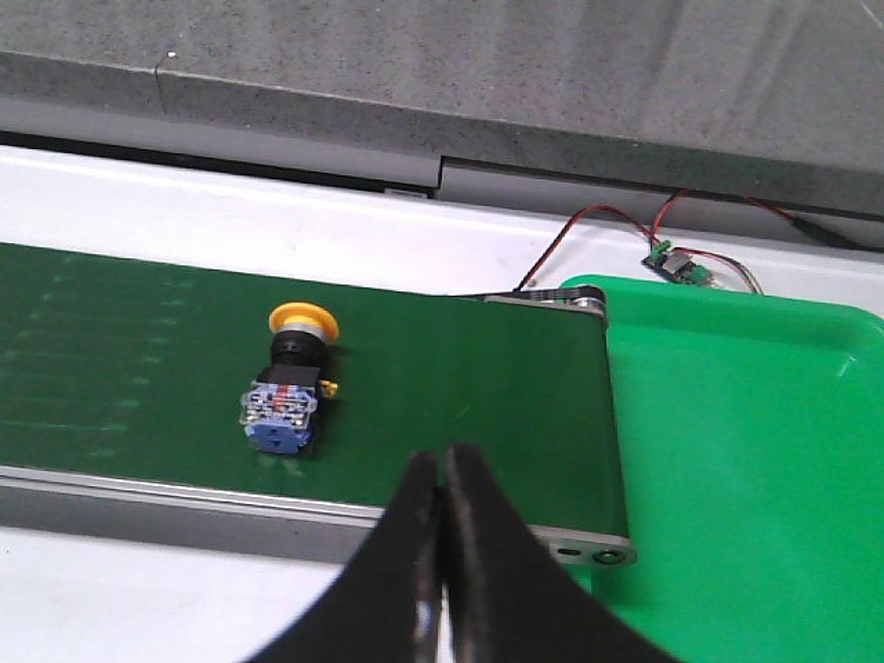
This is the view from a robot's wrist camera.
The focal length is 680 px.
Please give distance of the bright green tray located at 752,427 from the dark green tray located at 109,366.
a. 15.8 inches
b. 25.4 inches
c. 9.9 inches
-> a. 15.8 inches
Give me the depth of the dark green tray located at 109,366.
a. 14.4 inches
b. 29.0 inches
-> a. 14.4 inches
